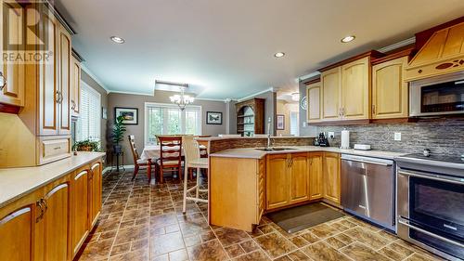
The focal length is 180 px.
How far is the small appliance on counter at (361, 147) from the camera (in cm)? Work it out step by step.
Endpoints: (353, 146), (371, 147)
True size: about 27.4 cm
Apparent size = sqrt((371 - 353)^2 + (147 - 146)^2) = 18 px
Depth = focal length * true size / apparent size = 180 * 27.4 / 18 = 274.0 cm
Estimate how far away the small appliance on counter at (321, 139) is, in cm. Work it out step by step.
Endpoints: (314, 143), (329, 143)
True size: about 27.3 cm
Apparent size = 329 - 314 = 15 px
Depth = focal length * true size / apparent size = 180 * 27.3 / 15 = 327.6 cm
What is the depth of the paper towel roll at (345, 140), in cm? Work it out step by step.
Endpoints: (345, 128), (344, 149)
True size: about 33.7 cm
Apparent size = sqrt((345 - 344)^2 + (149 - 128)^2) = 21 px
Depth = focal length * true size / apparent size = 180 * 33.7 / 21 = 288.9 cm
